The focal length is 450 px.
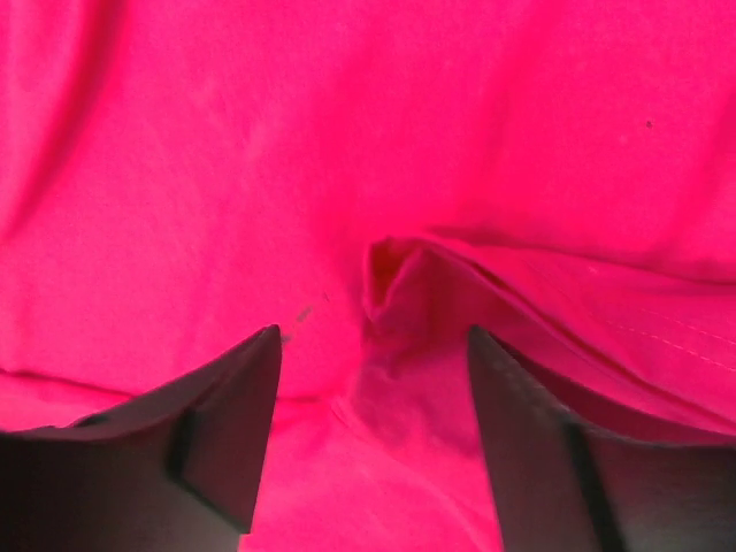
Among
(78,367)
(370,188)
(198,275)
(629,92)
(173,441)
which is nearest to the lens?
(173,441)

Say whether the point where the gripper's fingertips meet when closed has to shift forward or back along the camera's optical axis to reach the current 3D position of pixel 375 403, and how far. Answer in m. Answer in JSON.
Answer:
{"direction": "forward", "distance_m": 0.032}

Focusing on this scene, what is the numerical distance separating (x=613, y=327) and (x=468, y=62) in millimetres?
95

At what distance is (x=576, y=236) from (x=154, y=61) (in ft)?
0.55

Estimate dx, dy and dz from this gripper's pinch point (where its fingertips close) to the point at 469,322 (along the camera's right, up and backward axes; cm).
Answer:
(3.4, 0.4, -1.2)

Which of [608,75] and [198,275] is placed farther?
[198,275]

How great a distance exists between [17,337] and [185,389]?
23.7 cm

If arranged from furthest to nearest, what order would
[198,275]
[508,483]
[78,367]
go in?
[78,367]
[198,275]
[508,483]

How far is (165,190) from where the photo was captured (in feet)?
0.62

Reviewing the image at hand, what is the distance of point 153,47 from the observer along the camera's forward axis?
0.17 meters

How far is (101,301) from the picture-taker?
22.7 cm

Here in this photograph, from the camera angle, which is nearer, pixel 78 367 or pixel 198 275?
pixel 198 275

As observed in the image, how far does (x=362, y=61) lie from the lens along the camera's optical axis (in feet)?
0.48

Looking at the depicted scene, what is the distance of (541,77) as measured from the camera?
0.438 feet

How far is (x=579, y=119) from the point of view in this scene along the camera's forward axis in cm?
13.4

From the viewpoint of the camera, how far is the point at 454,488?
17.8 cm

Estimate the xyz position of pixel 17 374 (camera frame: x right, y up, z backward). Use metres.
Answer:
(-0.218, -0.055, -0.272)

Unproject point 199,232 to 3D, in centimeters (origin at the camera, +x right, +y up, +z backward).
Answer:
(-7.5, 2.1, -19.1)

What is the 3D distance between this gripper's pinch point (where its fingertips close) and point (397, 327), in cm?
2.4

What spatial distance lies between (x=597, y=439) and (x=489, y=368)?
58mm

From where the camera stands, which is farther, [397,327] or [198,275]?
[198,275]

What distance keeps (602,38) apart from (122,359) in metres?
0.25

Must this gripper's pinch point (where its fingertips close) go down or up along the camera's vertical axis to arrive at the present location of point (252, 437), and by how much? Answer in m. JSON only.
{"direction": "down", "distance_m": 0.021}

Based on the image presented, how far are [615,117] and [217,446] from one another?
0.14 meters

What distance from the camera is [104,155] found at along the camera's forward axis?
0.640ft

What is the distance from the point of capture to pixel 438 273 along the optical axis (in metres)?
0.16

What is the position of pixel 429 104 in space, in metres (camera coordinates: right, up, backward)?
(0.017, 0.058, -0.145)
